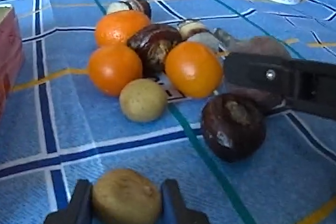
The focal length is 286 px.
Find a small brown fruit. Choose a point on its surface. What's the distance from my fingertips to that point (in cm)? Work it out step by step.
Where the fingertips would meet: pixel (126, 190), depth: about 13.1 cm
Small brown fruit: pixel (126, 205), depth: about 10.2 cm
Ahead = object depth - fingertip depth = 10.2 - 13.1 = -2.9 cm
Right of the fingertips: about 0.0 cm
Down from the fingertips: about -0.2 cm
Distance = sqrt(ahead^2 + right^2 + down^2) = sqrt((-2.9)^2 + 0.0^2 + (-0.2)^2) = 2.9 cm
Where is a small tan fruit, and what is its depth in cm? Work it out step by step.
Pixel: (143, 100)
Edge pixels: (118, 100), (168, 100)
Apparent span = 168 - 118 = 50 px
True span: about 2.8 cm
Distance from the camera = focal length * true span / apparent span = 286 * 2.8 / 50 = 16.0 cm
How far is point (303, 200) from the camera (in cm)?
12.2
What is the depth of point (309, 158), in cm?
14.4
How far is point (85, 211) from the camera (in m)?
0.10
